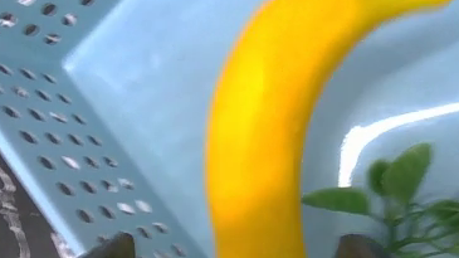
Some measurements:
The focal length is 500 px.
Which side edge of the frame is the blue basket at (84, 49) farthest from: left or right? Right
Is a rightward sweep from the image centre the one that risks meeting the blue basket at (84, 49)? No
